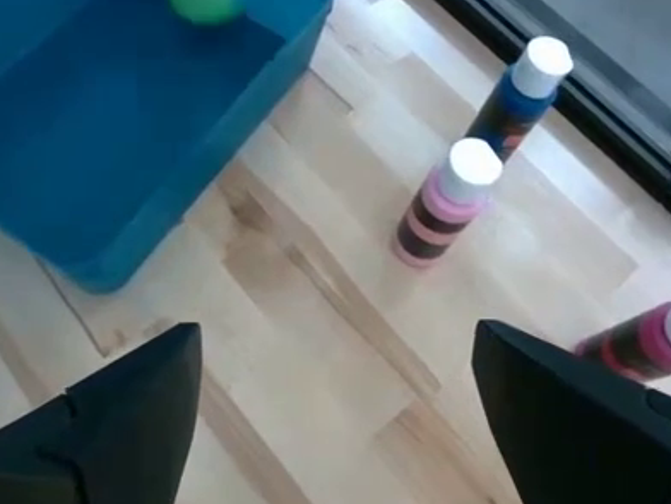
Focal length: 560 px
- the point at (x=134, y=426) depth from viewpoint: 2.8in
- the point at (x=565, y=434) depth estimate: 3.2in
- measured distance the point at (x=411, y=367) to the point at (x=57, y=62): 12.5in
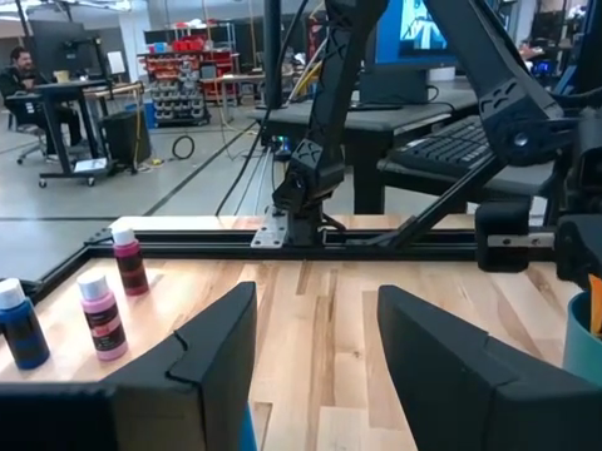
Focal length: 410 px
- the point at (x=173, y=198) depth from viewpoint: 134.9in
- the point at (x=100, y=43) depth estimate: 149.5in
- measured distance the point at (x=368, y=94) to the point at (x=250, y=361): 41.3in
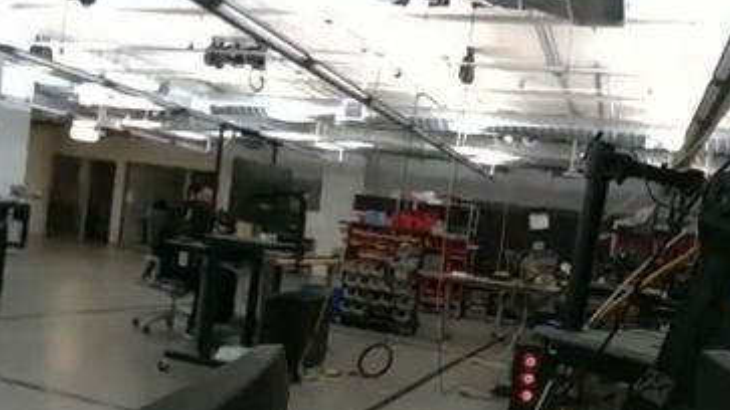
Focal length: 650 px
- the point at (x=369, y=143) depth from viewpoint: 191.7in
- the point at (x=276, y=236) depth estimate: 145.4in
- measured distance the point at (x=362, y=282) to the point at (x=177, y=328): 45.5in
